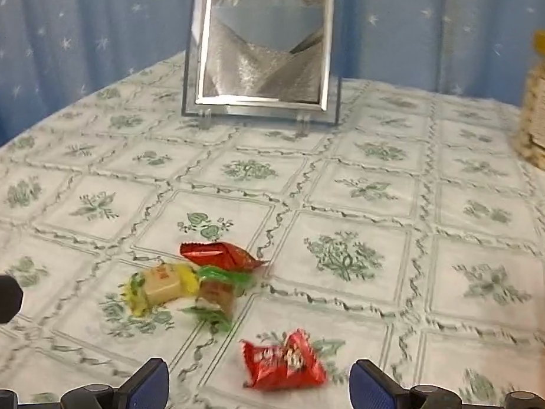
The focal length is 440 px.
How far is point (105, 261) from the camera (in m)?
0.290
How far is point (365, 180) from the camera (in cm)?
35.7
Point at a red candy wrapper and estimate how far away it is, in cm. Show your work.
Pixel: (284, 366)
Endpoints: (246, 366), (317, 356)
Span in pixels = √((317 - 246)² + (366 - 356)²) = 72 px
Real span ≈ 3.5 cm
Distance from the camera = focal length × real span / span in pixels = 440 × 3.5 / 72 = 21.4 cm
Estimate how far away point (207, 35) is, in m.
0.441
